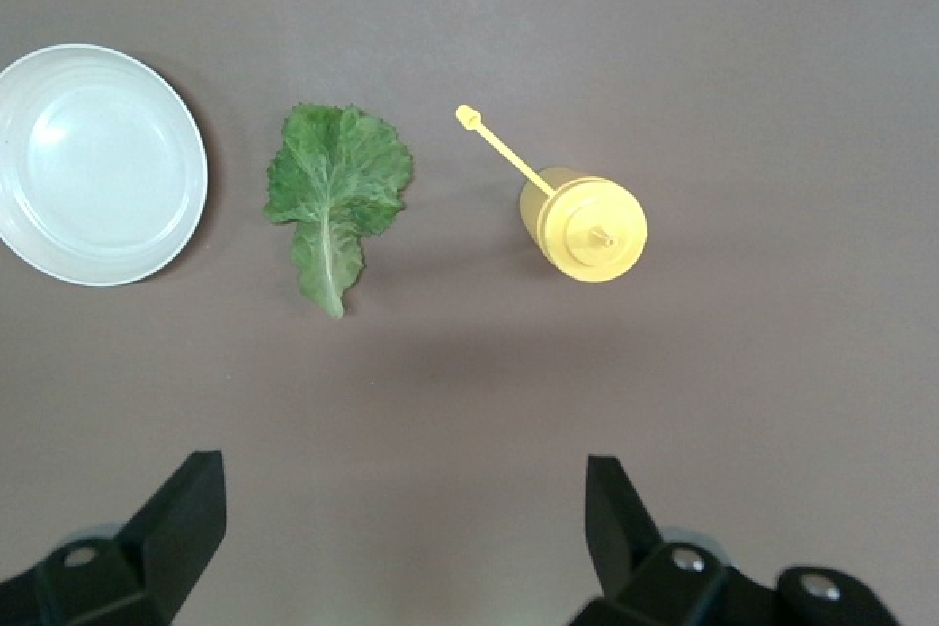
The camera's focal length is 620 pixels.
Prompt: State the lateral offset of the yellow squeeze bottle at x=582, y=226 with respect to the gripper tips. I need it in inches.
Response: 3.5 inches right, more or less.

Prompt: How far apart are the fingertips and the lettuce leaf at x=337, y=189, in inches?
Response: I'd put it at 14.6 inches.

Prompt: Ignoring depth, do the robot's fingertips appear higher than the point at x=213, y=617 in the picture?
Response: Yes.

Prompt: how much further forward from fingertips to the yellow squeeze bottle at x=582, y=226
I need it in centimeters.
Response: Roughly 19.8 centimeters.

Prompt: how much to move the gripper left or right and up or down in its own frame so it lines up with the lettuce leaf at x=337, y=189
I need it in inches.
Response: Go 3.2 inches left and 2.6 inches up.

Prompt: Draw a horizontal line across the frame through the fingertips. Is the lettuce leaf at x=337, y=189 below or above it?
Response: The lettuce leaf at x=337, y=189 appears above the fingertips in the frame.

